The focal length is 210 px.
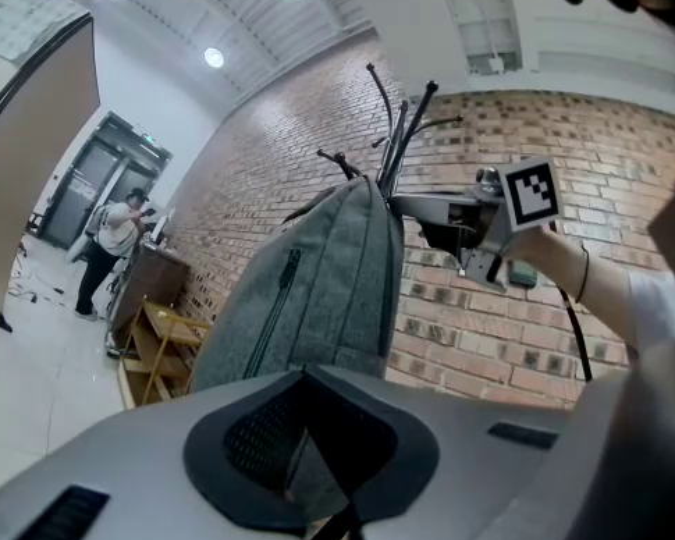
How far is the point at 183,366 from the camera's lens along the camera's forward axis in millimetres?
1012

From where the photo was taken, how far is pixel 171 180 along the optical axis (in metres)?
3.057

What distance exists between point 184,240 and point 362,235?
7.835 ft

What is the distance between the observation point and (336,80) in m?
1.637

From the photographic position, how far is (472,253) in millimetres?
230

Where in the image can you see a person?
[110, 241]

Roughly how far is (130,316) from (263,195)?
1.345m

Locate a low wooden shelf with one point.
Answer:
(166,345)

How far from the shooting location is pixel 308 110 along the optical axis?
160.8 centimetres

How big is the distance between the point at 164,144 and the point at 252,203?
3.484 m

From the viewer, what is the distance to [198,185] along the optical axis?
8.010ft

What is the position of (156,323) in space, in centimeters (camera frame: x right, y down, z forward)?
(-93.8, 29.4, 83.9)

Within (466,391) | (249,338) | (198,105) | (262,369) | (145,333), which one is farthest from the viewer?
(198,105)

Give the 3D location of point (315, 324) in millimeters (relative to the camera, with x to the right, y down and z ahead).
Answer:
(-18, 47, 175)

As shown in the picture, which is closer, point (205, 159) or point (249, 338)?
point (249, 338)

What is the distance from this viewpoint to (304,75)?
7.121 ft

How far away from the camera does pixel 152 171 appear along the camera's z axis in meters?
2.784

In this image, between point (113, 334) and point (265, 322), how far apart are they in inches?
70.96

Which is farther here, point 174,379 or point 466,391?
point 174,379
